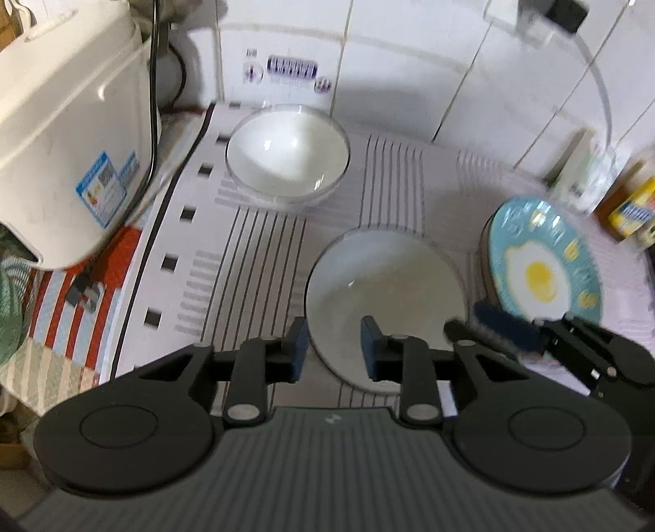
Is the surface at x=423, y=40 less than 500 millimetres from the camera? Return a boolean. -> true
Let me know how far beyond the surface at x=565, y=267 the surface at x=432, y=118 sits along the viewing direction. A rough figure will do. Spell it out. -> sixty millimetres
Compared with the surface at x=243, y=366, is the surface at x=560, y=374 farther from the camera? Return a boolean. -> true
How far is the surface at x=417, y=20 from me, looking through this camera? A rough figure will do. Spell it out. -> two hundred forty-eight millimetres
